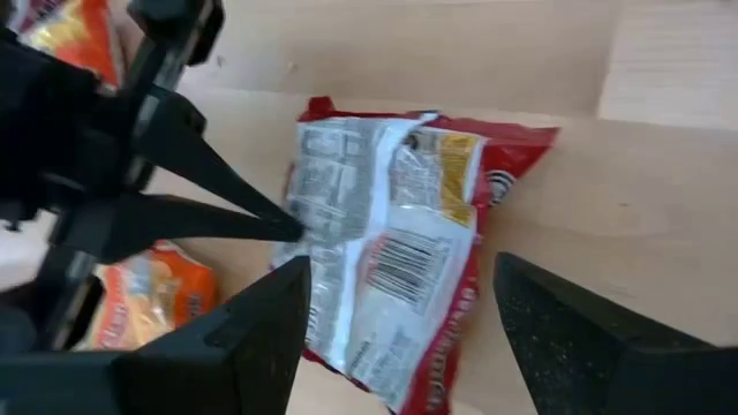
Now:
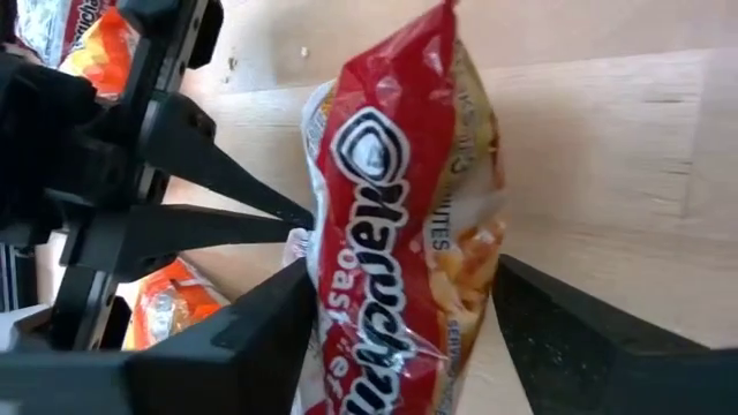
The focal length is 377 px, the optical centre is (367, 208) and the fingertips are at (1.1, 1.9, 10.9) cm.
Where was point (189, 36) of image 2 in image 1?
[192, 37]
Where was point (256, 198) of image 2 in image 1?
[240, 197]
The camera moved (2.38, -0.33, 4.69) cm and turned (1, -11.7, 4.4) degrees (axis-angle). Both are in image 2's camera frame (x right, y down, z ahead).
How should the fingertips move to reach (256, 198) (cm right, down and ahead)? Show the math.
In image 1: (240, 197)
Lens distortion: small
Without the rotation = (240, 197) rotated by (-1, 11.7, -4.4) degrees = (321, 210)
Shift in x = 321 − 256 = 65 px
Pixels from centre = 321 − 367 = -46 px
Depth = (focal length × move right − pixels from centre × move ahead) / shift = (377 × 2.38 − (-46) × 4.69) / 65 = (897.26 − (-215.74)) / 65 = 1113 / 65 = 17.1 cm
Right of the camera = (x − centre x) × depth / focal length = (256 − 367) × 17.1 / 377 = -5.0 cm
Down from the camera = (y − centre y) × depth / focal length = (198 − 208) × 17.1 / 377 = -0.5 cm
From the fingertips = (right, down, depth) − fingertips = (-5.0, -0.5, 17.1) − (1.1, 1.9, 10.9) = (-6.1, -2.4, 6.2) cm
Would the fingertips close on that exact spot? no
